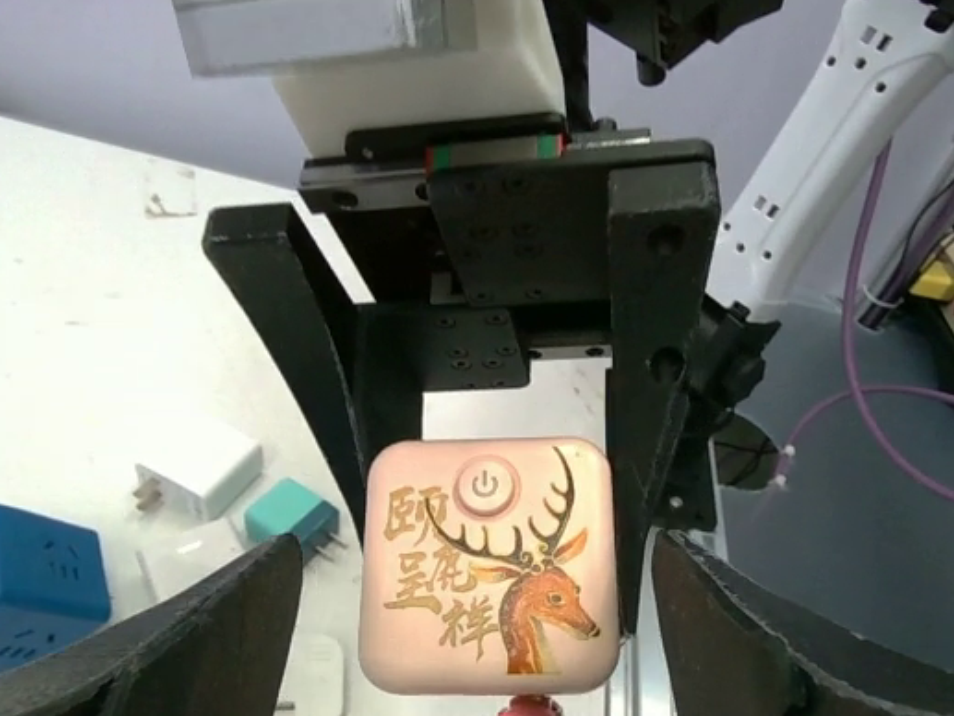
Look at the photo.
* **the white adapter seen at 198,467 real width:** 6.9 centimetres
